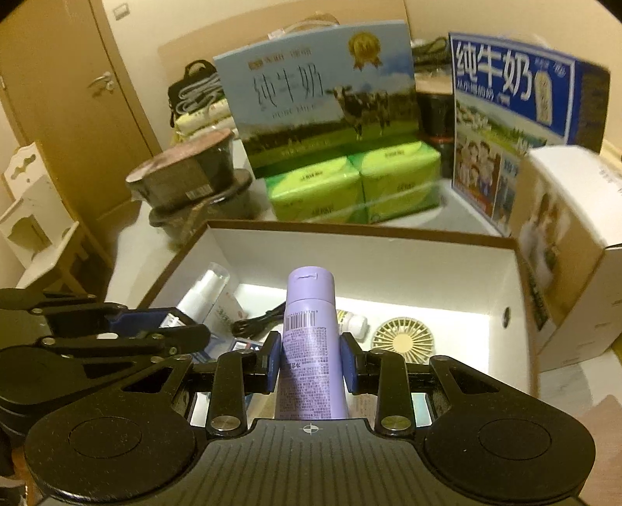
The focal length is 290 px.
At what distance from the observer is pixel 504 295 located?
0.232 metres

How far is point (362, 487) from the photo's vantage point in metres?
0.040

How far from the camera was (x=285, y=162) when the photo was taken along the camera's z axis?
1.362ft

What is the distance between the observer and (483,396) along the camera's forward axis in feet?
0.201

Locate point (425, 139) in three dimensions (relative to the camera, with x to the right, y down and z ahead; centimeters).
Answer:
(19.6, -22.0, 43.1)

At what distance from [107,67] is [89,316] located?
5.548 feet

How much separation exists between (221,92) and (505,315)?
3.290 feet

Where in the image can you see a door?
[78, 97]

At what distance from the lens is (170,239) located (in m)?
0.552

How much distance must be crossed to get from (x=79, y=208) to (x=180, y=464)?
2.119 m

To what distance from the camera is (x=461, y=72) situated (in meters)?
0.301

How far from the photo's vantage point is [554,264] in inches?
6.58

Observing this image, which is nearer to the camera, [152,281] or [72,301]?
[72,301]

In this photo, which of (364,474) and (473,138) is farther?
(473,138)

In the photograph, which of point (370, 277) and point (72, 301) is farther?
point (370, 277)

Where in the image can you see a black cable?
(261,323)

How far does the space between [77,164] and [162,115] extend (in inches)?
25.44

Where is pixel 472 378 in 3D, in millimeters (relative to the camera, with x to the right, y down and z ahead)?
(49, 33, 74)

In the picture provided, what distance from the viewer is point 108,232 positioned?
165.3 cm

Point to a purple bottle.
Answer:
(311, 335)

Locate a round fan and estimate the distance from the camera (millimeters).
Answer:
(402, 343), 260 millimeters

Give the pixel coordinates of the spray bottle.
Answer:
(206,292)

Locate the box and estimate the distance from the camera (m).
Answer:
(362, 253), 0.285 m
